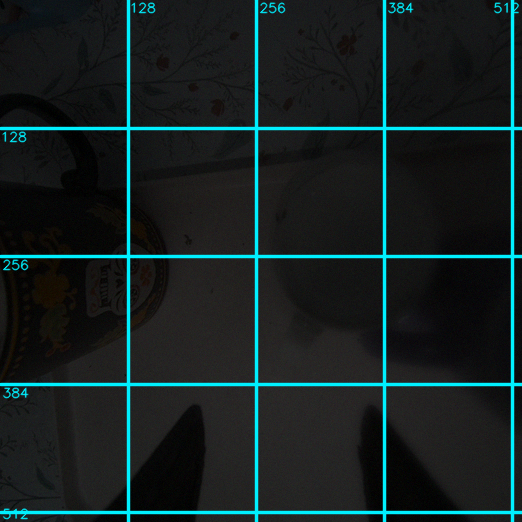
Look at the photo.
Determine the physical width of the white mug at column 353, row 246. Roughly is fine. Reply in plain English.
The white mug at column 353, row 246 is roughly 54 millimeters across.

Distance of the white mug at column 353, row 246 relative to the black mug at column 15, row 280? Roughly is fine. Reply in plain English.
A string stretched from the black mug at column 15, row 280 to the white mug at column 353, row 246 would measure 136 millimeters.

